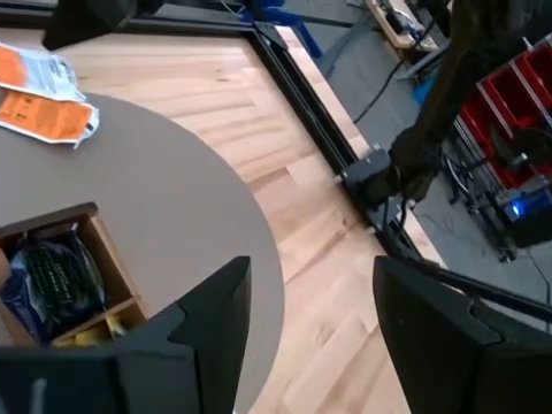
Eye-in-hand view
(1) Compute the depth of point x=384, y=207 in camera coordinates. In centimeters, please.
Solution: 66.9 centimeters
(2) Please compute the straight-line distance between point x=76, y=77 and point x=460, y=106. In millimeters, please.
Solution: 464 millimeters
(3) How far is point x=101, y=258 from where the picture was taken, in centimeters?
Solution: 29.8 centimeters
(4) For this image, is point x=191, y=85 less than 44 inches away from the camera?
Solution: yes
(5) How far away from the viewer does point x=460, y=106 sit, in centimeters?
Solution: 47.8 centimeters
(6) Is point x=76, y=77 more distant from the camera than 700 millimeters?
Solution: no
